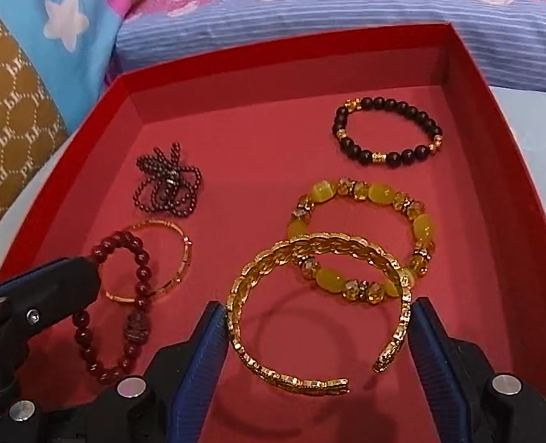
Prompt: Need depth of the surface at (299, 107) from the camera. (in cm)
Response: 25.8 centimetres.

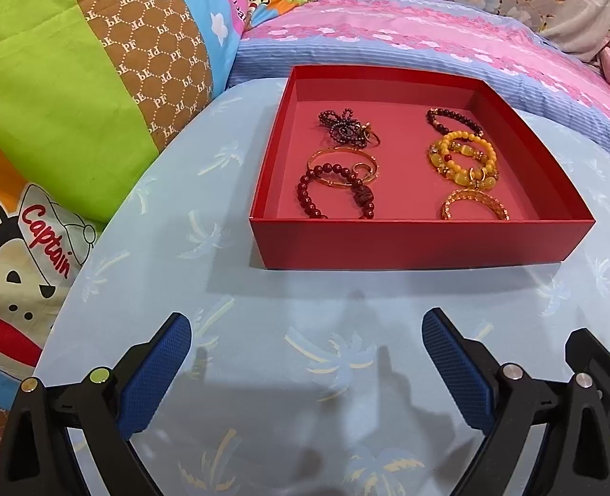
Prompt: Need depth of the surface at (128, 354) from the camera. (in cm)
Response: 7.8 centimetres.

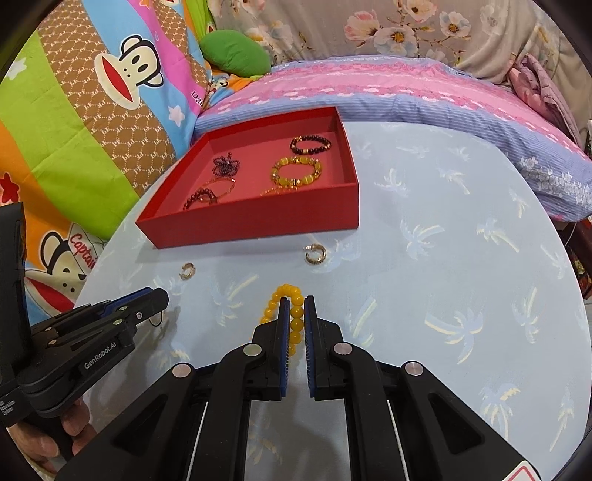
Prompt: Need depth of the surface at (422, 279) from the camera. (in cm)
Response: 16.2 centimetres.

